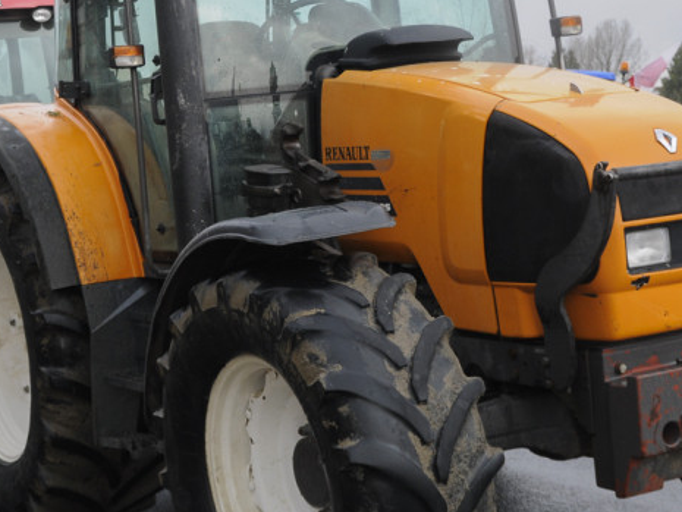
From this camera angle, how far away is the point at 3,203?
16.8 ft

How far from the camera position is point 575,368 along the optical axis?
3865 millimetres

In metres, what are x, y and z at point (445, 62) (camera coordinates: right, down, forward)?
(0.35, -0.66, 4.39)

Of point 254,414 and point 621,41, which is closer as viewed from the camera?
point 254,414

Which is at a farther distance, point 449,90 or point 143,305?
point 143,305

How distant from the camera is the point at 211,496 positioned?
4.11 m

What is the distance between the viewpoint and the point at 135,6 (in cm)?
463

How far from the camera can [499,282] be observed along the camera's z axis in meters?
3.96

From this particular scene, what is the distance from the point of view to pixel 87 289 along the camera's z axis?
15.8 feet

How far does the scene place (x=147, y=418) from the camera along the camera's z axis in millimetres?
4628

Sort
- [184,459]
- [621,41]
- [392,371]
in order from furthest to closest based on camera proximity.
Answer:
1. [621,41]
2. [184,459]
3. [392,371]

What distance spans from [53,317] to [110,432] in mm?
485

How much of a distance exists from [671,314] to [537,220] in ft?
1.67

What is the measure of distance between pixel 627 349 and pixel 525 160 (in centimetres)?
63

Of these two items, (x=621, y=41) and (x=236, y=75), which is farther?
(x=621, y=41)

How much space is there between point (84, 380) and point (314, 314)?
1646mm

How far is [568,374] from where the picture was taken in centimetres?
386

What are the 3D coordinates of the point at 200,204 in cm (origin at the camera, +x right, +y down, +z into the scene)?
(-48, -17, 434)

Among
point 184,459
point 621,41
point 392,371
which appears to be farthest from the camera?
point 621,41

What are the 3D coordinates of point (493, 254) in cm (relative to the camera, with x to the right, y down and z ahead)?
(46, -1, 393)

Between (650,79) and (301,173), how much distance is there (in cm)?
1107

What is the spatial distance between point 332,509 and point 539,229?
3.30 ft

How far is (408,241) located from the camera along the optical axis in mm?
4163
